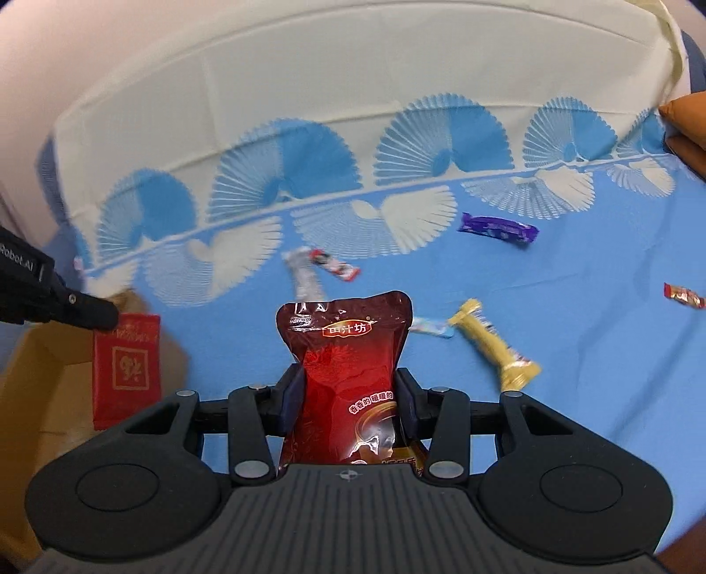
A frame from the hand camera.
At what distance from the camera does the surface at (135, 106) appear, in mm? approx. 457 mm
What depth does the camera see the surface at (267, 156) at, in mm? approx. 518 mm
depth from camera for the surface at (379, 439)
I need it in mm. approx. 109 mm
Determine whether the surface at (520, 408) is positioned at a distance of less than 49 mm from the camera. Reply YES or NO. NO
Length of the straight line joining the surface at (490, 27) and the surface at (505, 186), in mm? approx. 323 mm
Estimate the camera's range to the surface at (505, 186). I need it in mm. approx. 521 mm
